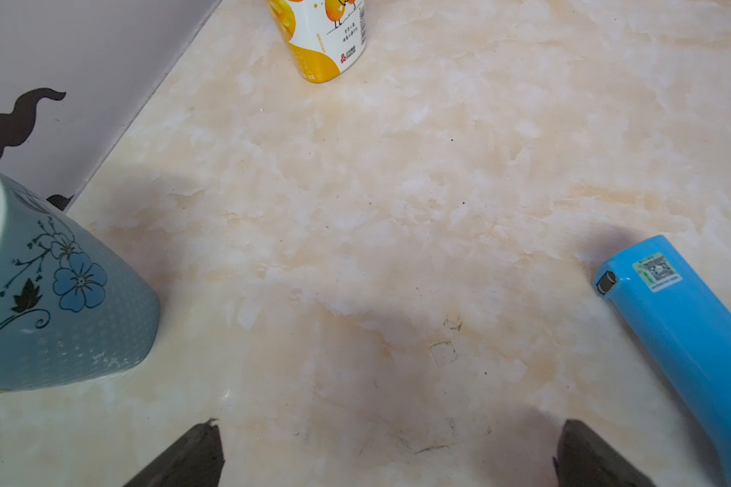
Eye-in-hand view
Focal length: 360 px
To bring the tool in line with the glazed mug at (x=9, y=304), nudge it left.
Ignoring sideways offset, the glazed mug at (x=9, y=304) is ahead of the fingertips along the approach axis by 4 centimetres.
